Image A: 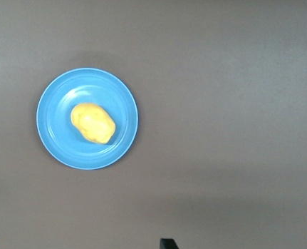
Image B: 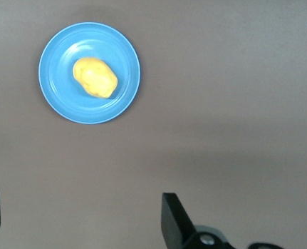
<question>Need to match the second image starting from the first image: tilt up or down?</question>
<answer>down</answer>
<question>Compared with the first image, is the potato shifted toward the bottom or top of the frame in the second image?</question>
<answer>top</answer>
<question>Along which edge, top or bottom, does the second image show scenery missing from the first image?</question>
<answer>bottom</answer>
